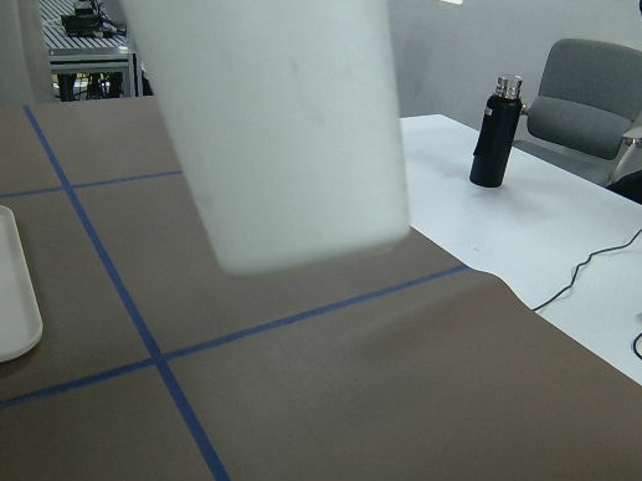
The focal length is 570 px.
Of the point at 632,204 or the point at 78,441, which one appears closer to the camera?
the point at 78,441

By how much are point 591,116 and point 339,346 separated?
216.2 centimetres

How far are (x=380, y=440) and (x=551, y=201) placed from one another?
0.884 meters

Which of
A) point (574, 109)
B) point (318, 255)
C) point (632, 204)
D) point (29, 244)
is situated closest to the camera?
point (318, 255)

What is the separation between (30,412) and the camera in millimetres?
464

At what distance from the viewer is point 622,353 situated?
0.773 m

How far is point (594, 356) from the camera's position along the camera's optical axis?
0.593 m

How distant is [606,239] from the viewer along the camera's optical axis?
1072 mm

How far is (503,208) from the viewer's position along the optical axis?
3.765 ft

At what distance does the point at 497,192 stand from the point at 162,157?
0.693 metres

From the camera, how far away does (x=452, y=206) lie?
1.133 metres

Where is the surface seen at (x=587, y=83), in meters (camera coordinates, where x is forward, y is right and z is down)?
(2.374, 1.106, -0.648)

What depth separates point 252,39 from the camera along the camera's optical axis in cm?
17.4

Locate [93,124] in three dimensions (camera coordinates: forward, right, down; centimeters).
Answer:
(105.1, -41.3, -21.0)

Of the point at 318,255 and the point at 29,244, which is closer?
the point at 318,255

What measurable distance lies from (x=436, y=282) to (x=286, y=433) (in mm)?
296

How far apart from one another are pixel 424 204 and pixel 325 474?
0.765m

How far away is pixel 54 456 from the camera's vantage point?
1.410ft

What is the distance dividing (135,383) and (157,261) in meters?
0.202

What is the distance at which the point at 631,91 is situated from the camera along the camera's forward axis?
2261mm

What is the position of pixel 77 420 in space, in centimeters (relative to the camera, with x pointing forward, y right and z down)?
(46.1, -19.5, 14.5)

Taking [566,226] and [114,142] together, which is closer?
[114,142]

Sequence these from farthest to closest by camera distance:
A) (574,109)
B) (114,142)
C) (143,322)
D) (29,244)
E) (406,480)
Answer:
(574,109) → (114,142) → (29,244) → (143,322) → (406,480)
